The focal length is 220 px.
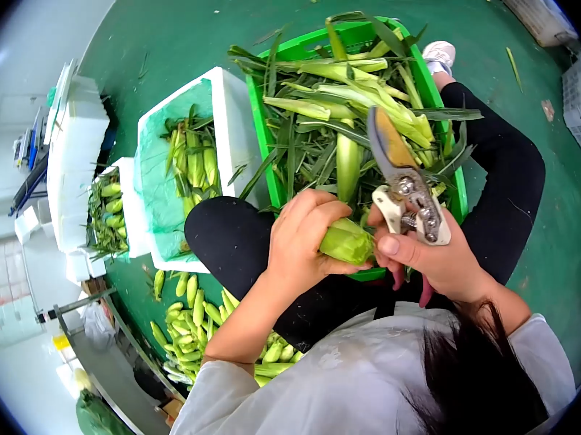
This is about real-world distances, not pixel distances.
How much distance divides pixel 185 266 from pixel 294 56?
713mm

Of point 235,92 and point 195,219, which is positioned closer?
point 195,219

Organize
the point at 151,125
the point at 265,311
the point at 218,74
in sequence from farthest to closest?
the point at 151,125 > the point at 218,74 > the point at 265,311

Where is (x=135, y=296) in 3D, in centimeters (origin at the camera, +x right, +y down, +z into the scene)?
(-127.9, 66.4, 143.9)

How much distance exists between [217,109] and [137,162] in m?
0.41

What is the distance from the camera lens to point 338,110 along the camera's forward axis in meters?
0.41

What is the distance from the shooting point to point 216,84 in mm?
511

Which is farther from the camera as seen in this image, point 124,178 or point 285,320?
point 124,178

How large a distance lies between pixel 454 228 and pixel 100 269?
254.4 cm

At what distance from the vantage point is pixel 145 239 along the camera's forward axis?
0.74 meters

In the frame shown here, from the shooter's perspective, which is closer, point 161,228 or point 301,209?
point 301,209

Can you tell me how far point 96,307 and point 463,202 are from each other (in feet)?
9.07

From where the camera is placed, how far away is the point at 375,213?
186mm

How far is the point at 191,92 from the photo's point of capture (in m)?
0.57

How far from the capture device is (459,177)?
0.35 meters

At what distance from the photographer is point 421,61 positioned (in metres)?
0.33

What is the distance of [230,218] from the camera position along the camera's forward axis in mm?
361

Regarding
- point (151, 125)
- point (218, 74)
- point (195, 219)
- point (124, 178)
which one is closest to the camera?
point (195, 219)

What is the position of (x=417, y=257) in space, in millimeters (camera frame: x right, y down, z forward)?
(98, 31, 150)

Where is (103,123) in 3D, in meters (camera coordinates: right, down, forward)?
(-1.314, -0.655, 1.046)

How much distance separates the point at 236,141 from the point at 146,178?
1.414 feet

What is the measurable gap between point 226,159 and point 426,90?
1.664ft

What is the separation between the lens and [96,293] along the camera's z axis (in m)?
1.49
